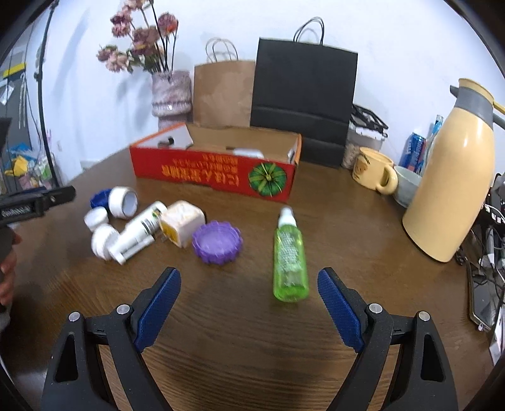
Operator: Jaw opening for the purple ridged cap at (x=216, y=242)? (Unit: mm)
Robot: 53 mm.
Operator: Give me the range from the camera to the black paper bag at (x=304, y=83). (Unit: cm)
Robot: 37.6 cm.
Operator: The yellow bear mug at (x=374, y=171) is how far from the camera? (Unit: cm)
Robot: 36.4 cm.
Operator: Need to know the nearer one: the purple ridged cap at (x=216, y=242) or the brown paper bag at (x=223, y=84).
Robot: The purple ridged cap.
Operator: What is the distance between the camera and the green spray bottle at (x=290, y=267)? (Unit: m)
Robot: 0.168 m.
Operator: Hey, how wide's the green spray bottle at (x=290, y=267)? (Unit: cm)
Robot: 3.0 cm.
